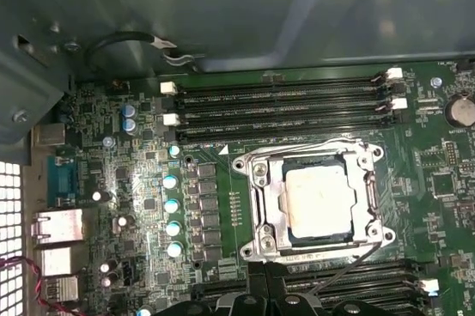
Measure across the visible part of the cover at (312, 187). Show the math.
True size: about 7.5 cm
Endpoints: (309, 144), (319, 260)
Size in pixels = sqrt((319 - 309)^2 + (260 - 144)^2) = 116 px
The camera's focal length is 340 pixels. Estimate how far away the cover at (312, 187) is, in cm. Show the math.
Depth = focal length * true size / size in pixels = 340 * 7.5 / 116 = 22.0 cm
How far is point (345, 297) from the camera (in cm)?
21.2
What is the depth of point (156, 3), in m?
0.151
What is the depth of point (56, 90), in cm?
16.5
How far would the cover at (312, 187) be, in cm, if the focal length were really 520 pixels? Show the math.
Depth = focal length * true size / size in pixels = 520 * 7.5 / 116 = 33.6 cm
